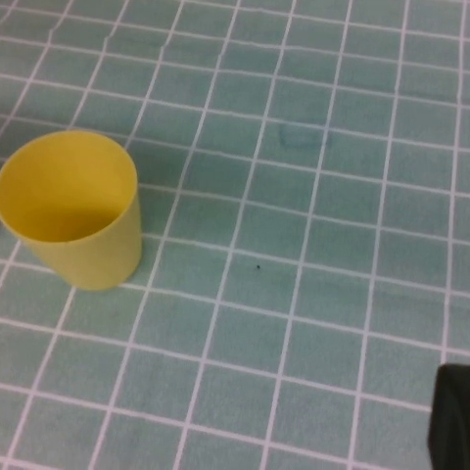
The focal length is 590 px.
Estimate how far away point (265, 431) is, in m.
0.349
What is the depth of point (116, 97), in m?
0.473
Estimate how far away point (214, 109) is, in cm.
46.8
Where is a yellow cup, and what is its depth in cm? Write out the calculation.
Location: (67, 188)
Edges: (22, 146), (139, 259)
Size in the image = √((139 − 22)² + (259 − 146)²) = 163 px
Physical size ≈ 9.9 cm
Distance from the camera = focal length × physical size ÷ size in the image = 590 × 9.9 ÷ 163 = 35.8 cm
